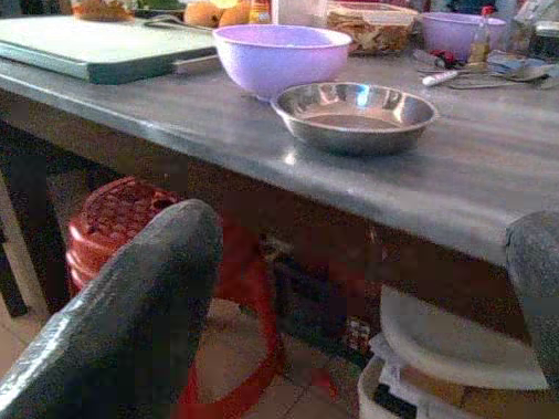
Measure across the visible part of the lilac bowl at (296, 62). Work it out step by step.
Real size ≈ 12.2 cm
Edges: (221, 62), (345, 62)
Size in pixels = 345 - 221 = 124 px
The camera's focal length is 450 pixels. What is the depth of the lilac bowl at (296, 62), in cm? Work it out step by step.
Depth = focal length × real size / size in pixels = 450 × 12.2 / 124 = 44.3 cm
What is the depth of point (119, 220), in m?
0.67
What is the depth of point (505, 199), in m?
0.29
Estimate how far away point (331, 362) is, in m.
1.02
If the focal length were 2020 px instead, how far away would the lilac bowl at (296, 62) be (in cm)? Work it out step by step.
Depth = focal length × real size / size in pixels = 2020 × 12.2 / 124 = 198.7 cm
